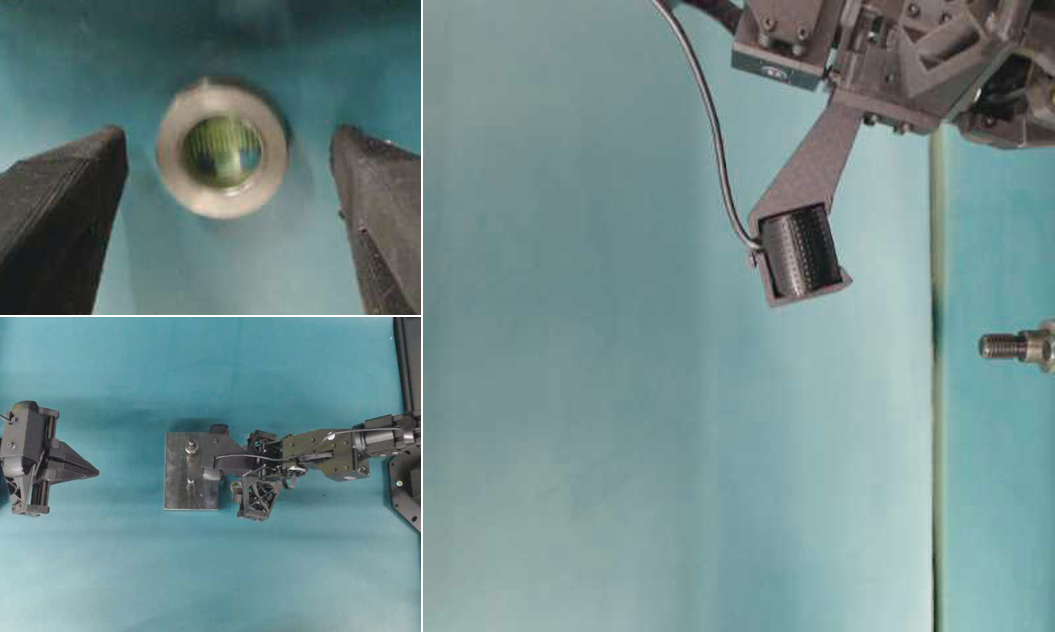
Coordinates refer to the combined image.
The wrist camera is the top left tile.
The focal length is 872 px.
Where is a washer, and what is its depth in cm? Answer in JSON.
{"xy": [223, 149], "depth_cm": 17.2}
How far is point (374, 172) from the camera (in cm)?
12.8
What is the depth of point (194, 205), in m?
0.168
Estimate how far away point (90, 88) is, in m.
0.173
